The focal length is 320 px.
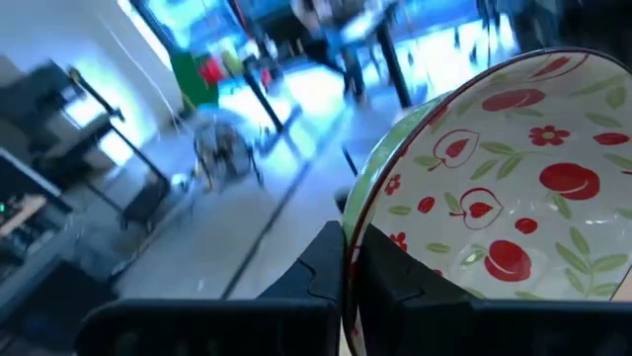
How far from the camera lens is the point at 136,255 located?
263.5 cm

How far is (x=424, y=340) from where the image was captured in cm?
4.7

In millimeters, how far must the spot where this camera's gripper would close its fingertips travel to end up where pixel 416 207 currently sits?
39

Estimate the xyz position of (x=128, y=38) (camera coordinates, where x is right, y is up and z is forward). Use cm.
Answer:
(-208.5, 156.7, 346.6)

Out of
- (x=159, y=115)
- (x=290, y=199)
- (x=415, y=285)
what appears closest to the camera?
(x=415, y=285)

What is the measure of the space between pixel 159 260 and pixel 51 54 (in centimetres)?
253.5

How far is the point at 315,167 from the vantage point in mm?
2464

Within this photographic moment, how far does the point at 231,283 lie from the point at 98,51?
10.086ft

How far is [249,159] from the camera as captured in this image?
2.96 meters

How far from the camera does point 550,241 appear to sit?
140 mm

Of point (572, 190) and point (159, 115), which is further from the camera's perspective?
point (159, 115)

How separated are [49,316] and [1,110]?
2.08 metres

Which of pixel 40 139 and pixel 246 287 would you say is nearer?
pixel 246 287

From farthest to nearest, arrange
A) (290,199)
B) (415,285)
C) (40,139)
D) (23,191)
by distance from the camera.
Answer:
1. (40,139)
2. (23,191)
3. (290,199)
4. (415,285)

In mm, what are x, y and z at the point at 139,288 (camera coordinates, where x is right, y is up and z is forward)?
(-1292, -771, 2282)

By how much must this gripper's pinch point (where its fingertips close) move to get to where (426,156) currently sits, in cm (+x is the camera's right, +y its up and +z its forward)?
(3.2, 2.9, 1.6)

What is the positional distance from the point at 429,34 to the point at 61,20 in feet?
11.74

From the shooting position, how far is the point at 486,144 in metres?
0.13

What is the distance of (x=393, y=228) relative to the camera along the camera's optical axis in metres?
0.13

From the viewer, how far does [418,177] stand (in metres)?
0.13

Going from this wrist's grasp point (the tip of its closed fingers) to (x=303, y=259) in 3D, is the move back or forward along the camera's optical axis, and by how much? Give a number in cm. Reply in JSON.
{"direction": "back", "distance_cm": 3.6}

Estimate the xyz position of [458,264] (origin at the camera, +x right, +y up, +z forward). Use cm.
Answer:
(6.2, -3.7, 14.1)

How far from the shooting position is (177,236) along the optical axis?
8.479ft

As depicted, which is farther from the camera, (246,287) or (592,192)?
(246,287)

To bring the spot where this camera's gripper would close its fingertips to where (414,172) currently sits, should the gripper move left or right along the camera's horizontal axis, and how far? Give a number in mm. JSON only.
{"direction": "right", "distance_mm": 27}

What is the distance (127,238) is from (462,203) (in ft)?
10.85

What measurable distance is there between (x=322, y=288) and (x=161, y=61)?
167.61 inches
